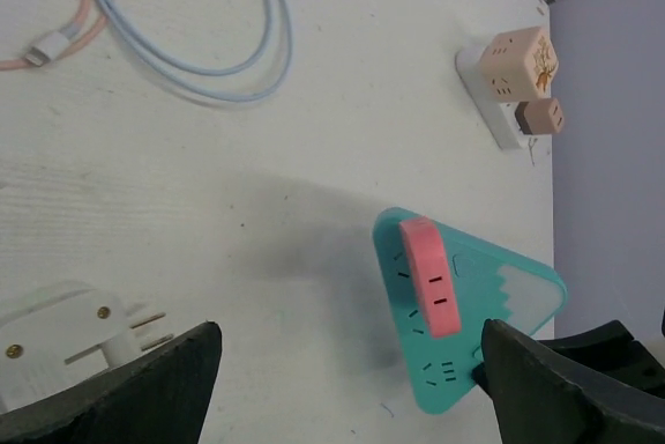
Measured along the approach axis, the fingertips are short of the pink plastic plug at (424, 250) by 0.073 m.
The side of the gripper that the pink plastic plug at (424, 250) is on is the right.
